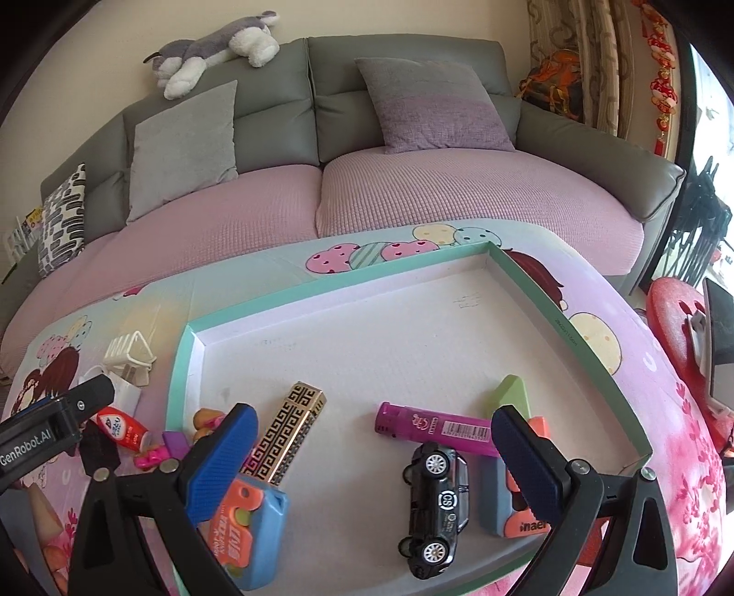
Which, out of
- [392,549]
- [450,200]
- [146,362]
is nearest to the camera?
[392,549]

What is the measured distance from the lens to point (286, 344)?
21.9cm

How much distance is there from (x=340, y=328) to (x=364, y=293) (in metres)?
0.040

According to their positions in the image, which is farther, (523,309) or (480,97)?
(480,97)

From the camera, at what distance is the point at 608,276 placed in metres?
0.493

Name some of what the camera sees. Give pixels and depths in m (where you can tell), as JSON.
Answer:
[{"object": "tablet", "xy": [720, 348]}, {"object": "teal-rimmed white tray", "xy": [330, 286], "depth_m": 0.229}, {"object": "gold-patterned stick", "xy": [288, 433], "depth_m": 0.153}, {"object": "black toy car", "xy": [437, 493], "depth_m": 0.110}, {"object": "plush toy", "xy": [211, 44]}, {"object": "purple lighter", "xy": [436, 428], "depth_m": 0.142}]

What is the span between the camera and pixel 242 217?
1.442 ft

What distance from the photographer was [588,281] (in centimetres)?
23.8

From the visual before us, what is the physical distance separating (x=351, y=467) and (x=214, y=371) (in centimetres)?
13.9

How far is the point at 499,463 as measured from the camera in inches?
4.91

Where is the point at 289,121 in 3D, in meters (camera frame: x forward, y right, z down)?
(0.689, -0.259, -0.635)

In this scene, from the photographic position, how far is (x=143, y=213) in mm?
582

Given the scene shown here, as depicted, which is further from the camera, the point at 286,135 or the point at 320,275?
the point at 286,135

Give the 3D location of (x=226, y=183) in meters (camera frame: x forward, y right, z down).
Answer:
(0.626, -0.396, -0.384)

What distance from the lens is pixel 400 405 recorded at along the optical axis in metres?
0.176

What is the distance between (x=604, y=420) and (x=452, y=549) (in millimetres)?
138

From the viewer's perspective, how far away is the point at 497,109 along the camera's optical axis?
0.719 metres

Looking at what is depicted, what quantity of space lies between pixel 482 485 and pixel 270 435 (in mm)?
128
